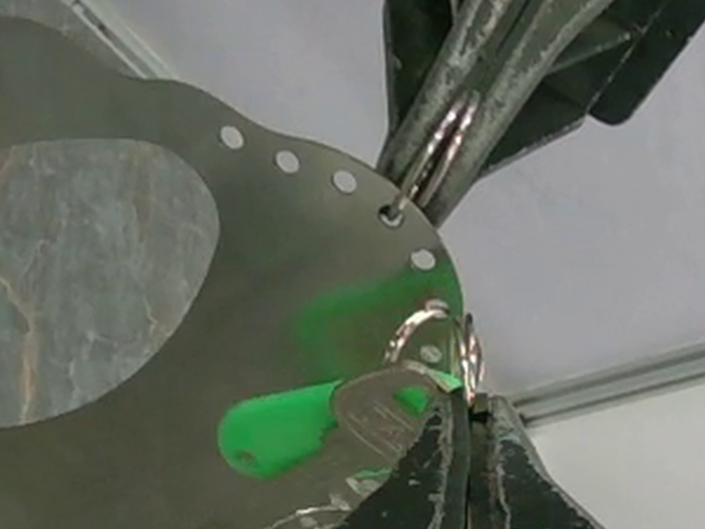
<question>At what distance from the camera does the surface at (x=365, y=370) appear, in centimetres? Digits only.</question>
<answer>17.0</answer>
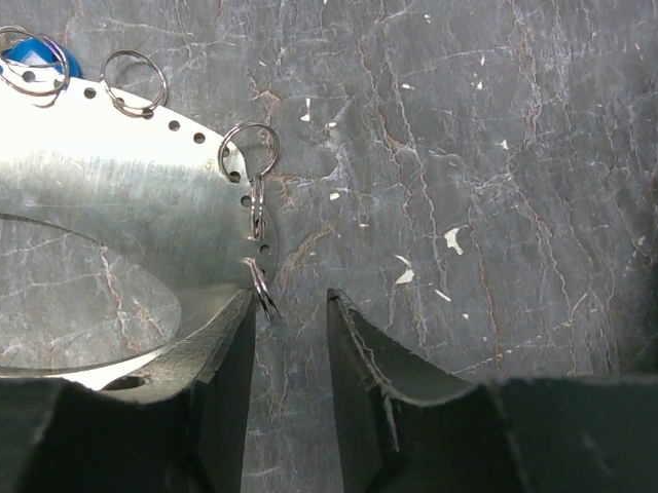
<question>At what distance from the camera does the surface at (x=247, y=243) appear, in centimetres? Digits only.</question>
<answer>16.0</answer>
